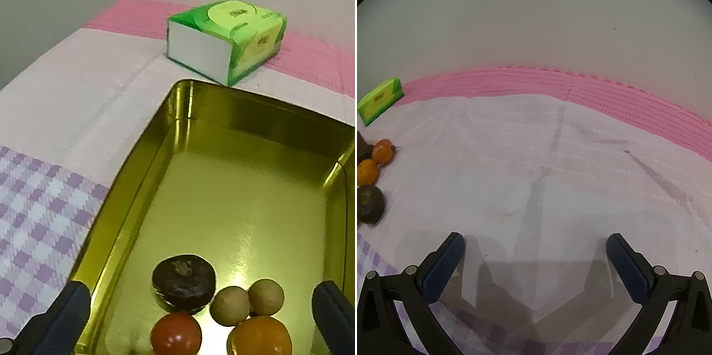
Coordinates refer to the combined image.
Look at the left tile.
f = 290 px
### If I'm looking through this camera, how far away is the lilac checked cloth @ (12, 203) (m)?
0.215 meters

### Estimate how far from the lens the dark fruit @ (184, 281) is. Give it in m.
0.169 meters

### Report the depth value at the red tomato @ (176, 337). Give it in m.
0.152 meters

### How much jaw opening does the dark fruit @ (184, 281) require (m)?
0.038 meters

